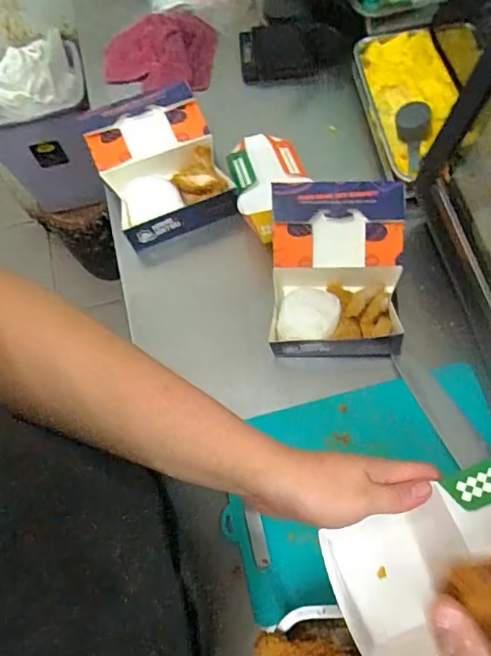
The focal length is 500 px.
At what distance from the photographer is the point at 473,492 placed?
0.38 metres

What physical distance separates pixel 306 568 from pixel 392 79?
2.396 ft

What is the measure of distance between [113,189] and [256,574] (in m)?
0.58

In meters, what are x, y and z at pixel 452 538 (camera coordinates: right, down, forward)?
(0.177, 0.181, 0.395)

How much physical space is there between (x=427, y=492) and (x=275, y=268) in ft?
1.27

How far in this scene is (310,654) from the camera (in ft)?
1.43

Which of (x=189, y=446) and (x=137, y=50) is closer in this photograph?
(x=189, y=446)

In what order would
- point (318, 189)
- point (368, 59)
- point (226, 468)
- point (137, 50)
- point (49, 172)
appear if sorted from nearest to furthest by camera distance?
point (226, 468)
point (318, 189)
point (368, 59)
point (137, 50)
point (49, 172)

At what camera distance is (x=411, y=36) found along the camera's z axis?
84.1 centimetres

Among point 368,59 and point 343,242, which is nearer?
point 343,242

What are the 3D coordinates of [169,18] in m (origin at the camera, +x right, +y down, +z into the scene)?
(-0.126, -0.537, 0.966)

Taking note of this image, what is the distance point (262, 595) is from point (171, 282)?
478mm

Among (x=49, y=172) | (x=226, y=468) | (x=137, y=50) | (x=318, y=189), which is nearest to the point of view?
(x=226, y=468)

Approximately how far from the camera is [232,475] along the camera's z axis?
0.37 metres

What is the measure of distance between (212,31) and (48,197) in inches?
29.11

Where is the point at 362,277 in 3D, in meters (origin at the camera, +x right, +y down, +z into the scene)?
(0.164, -0.069, 0.692)

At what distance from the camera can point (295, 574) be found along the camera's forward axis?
0.58m

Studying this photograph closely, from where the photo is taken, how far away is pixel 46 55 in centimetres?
128.1

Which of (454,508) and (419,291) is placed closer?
(454,508)

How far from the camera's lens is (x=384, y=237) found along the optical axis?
2.183 ft

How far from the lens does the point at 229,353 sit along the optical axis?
0.80 meters

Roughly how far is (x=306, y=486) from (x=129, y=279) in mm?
540

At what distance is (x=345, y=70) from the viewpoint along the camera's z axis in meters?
0.87
